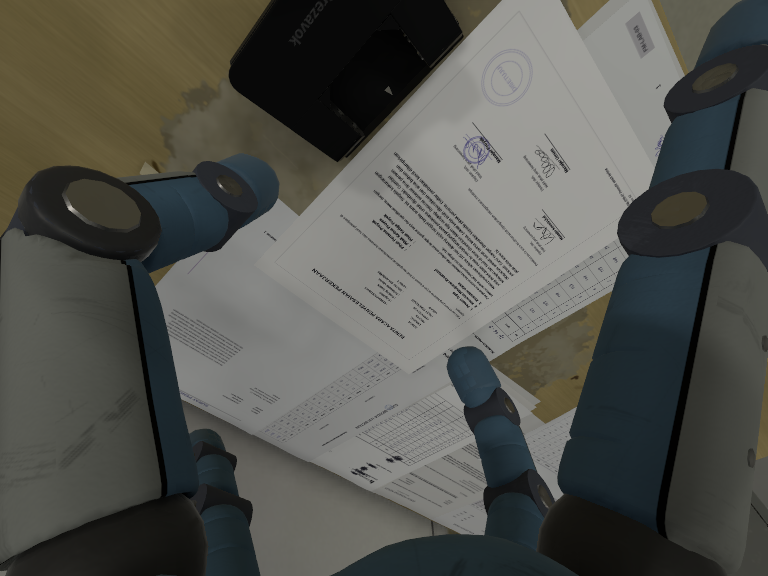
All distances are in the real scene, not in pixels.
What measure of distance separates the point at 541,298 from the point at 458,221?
0.409 feet

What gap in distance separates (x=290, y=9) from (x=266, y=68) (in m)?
0.029

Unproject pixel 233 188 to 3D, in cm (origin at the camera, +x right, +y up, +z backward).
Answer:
(-3.7, 2.4, -9.0)

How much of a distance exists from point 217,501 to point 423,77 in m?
0.259

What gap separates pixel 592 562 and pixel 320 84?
0.222 meters

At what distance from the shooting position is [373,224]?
0.316 m

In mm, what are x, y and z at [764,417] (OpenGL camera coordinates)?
(501, -171, -486)

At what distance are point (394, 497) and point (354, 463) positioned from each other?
4.96 inches

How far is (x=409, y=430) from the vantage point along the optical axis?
1.632 feet

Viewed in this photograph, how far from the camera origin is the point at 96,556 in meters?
0.036

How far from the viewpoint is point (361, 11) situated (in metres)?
0.180

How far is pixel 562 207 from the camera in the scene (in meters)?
0.307

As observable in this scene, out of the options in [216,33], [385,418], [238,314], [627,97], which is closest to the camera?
[216,33]

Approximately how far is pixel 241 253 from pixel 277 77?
177 mm

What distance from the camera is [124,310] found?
5.1cm

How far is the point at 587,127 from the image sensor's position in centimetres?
27.0

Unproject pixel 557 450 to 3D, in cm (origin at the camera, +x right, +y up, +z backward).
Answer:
(24.9, -23.3, -53.0)

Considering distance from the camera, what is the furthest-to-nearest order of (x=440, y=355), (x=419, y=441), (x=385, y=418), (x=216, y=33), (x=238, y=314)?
1. (x=419, y=441)
2. (x=385, y=418)
3. (x=440, y=355)
4. (x=238, y=314)
5. (x=216, y=33)

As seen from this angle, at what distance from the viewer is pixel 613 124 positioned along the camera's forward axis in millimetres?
269

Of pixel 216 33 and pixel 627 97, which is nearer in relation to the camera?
pixel 216 33

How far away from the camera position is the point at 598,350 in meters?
0.055

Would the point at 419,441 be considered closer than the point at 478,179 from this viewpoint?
No

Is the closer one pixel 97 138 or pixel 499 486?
pixel 499 486
